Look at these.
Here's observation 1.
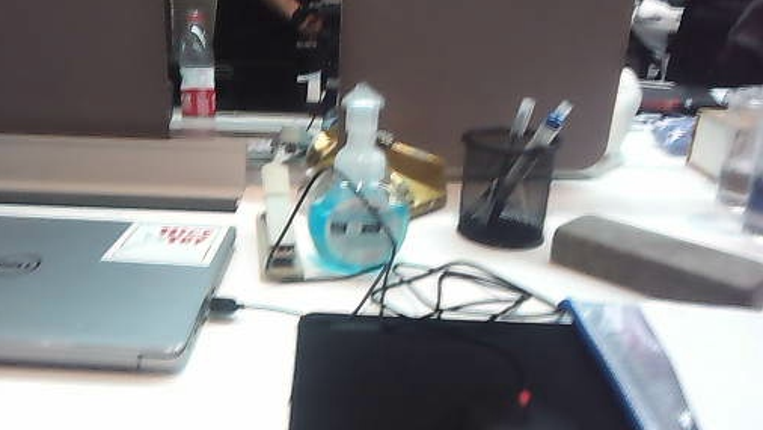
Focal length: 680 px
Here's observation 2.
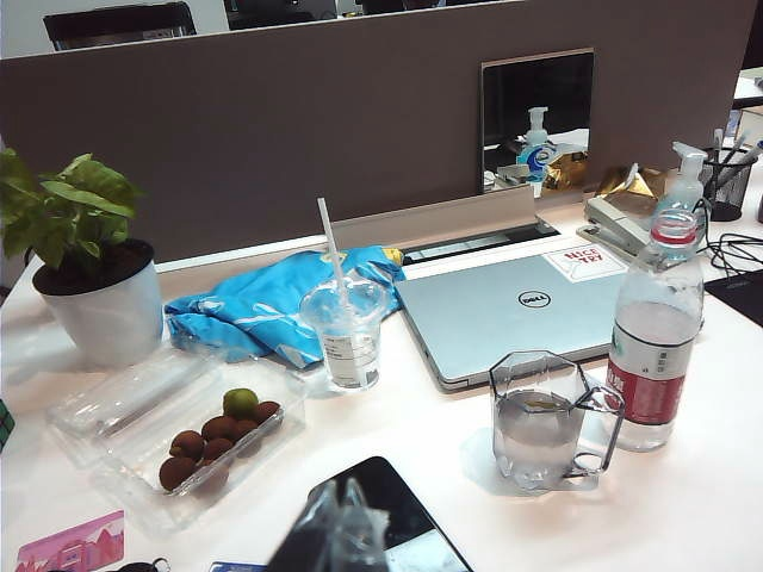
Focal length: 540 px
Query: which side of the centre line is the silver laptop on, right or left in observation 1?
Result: Left.
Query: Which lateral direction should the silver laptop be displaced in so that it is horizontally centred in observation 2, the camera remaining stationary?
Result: Left.
